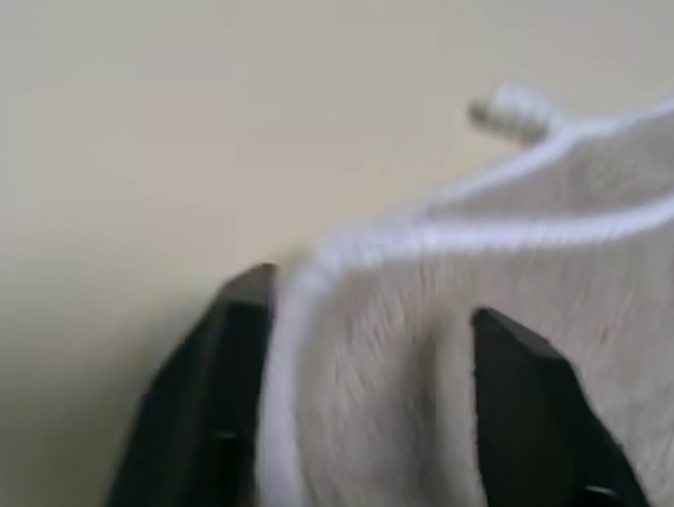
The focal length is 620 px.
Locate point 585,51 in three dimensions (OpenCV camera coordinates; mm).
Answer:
(95, -78, 240)

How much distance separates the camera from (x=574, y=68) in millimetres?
233

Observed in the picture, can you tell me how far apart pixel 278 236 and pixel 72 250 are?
4.9cm

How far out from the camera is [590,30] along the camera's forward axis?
248mm

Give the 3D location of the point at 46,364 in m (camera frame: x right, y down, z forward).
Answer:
(-0.064, 0.024, 0.134)

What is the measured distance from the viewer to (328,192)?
17.0cm

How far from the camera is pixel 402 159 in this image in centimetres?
18.5

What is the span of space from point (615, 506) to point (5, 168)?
14.7 centimetres

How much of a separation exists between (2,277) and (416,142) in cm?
11.8

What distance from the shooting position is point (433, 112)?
7.80 inches

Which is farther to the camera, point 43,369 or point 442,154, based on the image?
point 442,154

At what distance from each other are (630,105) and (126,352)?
0.197 m

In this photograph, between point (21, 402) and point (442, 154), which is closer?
point (21, 402)

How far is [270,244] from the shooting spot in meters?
0.158

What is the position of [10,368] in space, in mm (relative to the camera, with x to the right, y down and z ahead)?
(-71, 25, 132)

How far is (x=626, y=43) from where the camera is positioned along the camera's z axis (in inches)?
9.95

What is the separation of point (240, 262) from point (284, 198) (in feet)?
0.073

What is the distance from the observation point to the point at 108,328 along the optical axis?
14.1cm

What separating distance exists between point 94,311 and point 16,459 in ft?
0.114

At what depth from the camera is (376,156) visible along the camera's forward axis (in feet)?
0.597
